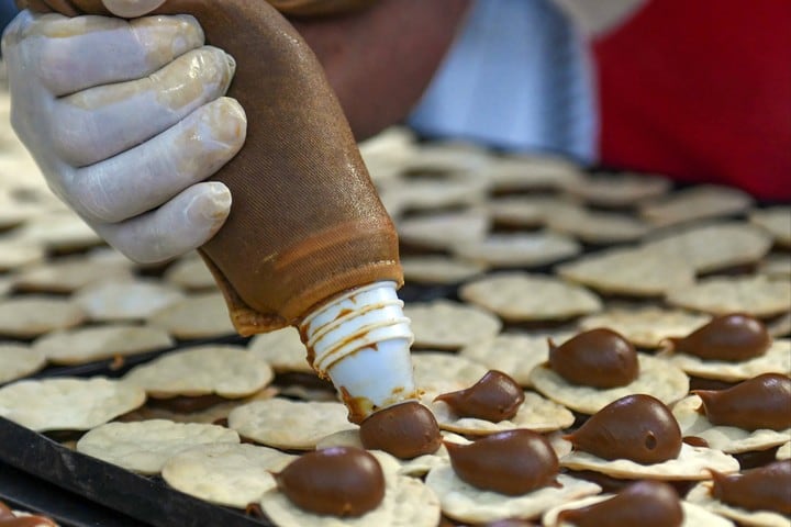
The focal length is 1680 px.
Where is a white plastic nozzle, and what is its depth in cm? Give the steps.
Location: (364, 347)
Edge pixels: (346, 293), (382, 407)
Span in the image = √((382 - 346)² + (407 - 293)²) = 120 px
True span ≈ 4.4 cm
Distance from the camera = focal length × true span / span in the image = 1680 × 4.4 / 120 = 61.6 cm
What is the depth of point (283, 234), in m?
0.616
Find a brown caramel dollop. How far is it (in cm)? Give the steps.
Location: (505, 462)
Edge pixels: (450, 460), (558, 464)
Span in the image = √((558 - 450)² + (464 - 460)²) = 108 px
True span ≈ 3.8 cm
Distance from the camera = focal length × true span / span in the image = 1680 × 3.8 / 108 = 59.1 cm
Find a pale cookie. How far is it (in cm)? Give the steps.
Location: (657, 471)
Edge pixels: (560, 464), (738, 464)
Span in the image = 738 - 560 = 178 px
True span ≈ 6.4 cm
Distance from the camera = focal length × true span / span in the image = 1680 × 6.4 / 178 = 60.4 cm
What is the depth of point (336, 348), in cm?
60.6
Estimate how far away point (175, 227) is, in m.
0.638
